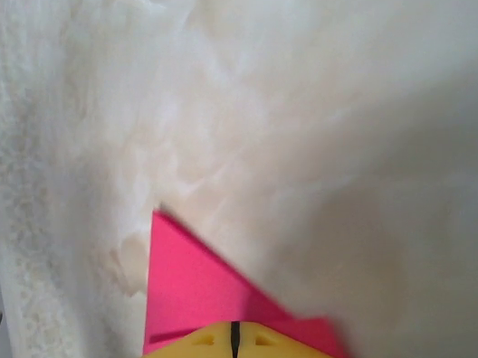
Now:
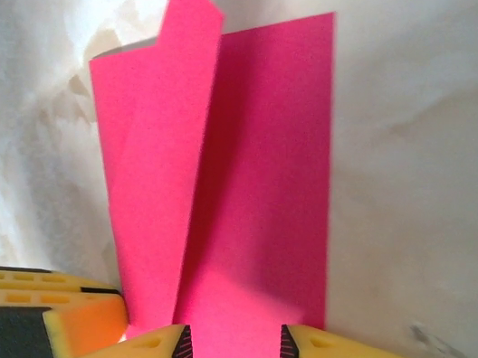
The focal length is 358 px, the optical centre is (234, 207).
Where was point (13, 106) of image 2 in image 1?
[69, 232]
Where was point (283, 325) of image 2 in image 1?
on the gripper
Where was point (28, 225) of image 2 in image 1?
[72, 322]
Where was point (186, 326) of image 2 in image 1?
on the gripper
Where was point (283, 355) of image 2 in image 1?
on the gripper
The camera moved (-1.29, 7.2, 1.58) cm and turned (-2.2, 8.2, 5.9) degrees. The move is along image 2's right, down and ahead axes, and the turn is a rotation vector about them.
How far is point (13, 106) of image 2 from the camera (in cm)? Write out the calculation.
In image 1: (69, 232)
Lens distortion: small
Corrected for the turn = (69, 232) rotated by (2.2, -8.2, -5.9) degrees = (6, 241)
Disparity in y = 241 - 106 = 135 px
Pixels from centre = 241 - 207 = 34 px
Depth = (focal length * move down - pixels from centre * move ahead) / disparity = (358 * 7.2 - 34 * 1.58) / 135 = (2577.6 - 53.72) / 135 = 2523.88 / 135 = 18.7 cm
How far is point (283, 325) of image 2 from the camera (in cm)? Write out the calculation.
In image 1: it moves with the camera, so can't triangulate
Depth by eye: about 9.2 cm
